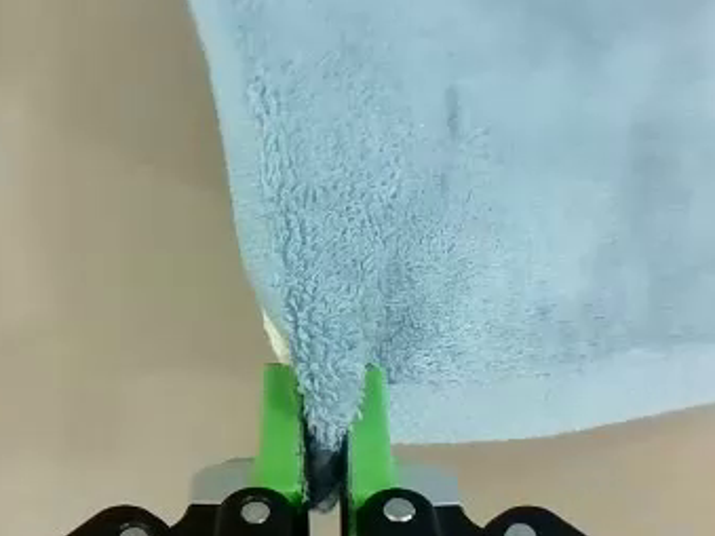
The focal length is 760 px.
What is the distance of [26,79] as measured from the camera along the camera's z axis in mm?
208

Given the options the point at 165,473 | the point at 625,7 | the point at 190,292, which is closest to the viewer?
the point at 625,7

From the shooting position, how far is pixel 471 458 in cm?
25.5

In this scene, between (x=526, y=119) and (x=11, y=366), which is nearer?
(x=526, y=119)

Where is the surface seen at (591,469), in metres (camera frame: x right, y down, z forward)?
(0.084, 0.073, 0.261)

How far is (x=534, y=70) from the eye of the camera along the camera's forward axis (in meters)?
0.207

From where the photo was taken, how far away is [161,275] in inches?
9.06

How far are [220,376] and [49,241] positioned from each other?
69 mm

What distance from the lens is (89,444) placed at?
0.249 m

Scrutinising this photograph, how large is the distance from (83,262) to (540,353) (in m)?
0.144

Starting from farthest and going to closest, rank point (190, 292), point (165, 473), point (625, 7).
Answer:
1. point (165, 473)
2. point (190, 292)
3. point (625, 7)

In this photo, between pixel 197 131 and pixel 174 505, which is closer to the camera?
pixel 197 131

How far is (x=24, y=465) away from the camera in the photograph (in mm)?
252

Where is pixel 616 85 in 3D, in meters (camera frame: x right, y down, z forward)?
(0.077, -0.052, 0.211)

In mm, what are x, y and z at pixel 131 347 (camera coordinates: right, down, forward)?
(-72, 26, 238)

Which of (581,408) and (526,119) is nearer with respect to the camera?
(526,119)

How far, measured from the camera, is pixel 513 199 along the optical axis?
213 millimetres

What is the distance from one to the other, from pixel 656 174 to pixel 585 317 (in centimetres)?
4.9

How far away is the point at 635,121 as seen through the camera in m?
0.215

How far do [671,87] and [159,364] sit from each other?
182 millimetres

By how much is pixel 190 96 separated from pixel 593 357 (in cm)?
14.7

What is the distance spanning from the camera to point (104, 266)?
22.9 cm

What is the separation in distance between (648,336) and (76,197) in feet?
0.606
